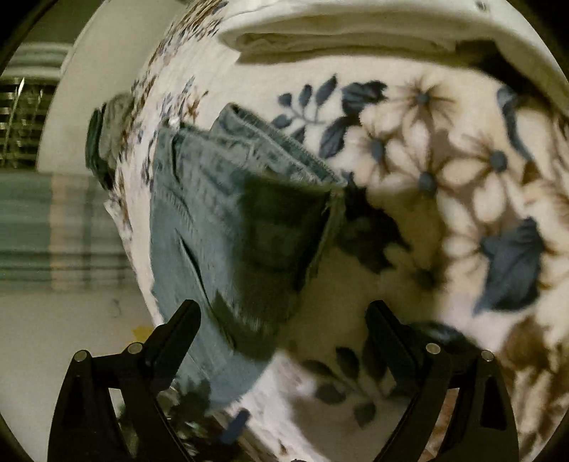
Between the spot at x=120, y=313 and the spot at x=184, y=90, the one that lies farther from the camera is the spot at x=120, y=313.
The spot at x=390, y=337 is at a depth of 8.0 cm.
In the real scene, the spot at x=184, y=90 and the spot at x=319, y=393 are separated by 42.1 cm, point to point.
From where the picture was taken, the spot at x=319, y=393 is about 13.1 cm away.
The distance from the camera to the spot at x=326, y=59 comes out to 11.4 cm.
